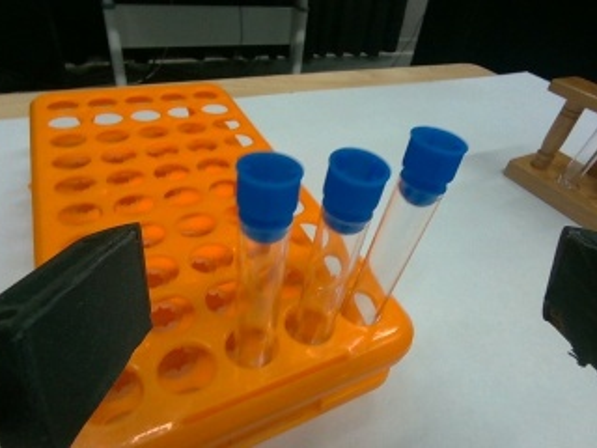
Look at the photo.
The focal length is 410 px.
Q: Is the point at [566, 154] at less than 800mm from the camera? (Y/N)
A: Y.
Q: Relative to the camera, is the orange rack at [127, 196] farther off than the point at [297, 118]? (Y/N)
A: N.
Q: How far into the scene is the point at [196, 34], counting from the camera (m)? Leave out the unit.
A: 1.611
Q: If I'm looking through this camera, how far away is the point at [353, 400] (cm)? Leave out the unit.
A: 17.9
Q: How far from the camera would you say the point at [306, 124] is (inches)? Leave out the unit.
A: 15.0
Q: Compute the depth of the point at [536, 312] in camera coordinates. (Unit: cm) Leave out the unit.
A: 23.1
